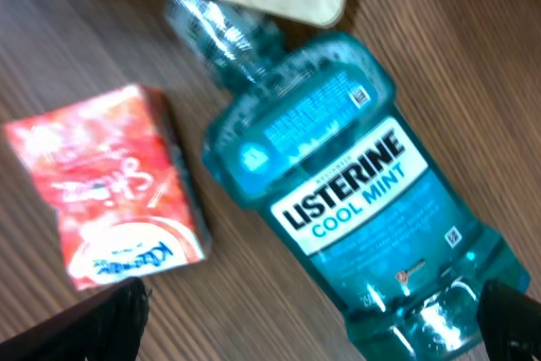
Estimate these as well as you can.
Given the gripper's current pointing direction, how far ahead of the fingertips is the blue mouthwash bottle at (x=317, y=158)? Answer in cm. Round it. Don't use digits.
three centimetres
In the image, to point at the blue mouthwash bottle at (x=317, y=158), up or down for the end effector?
up
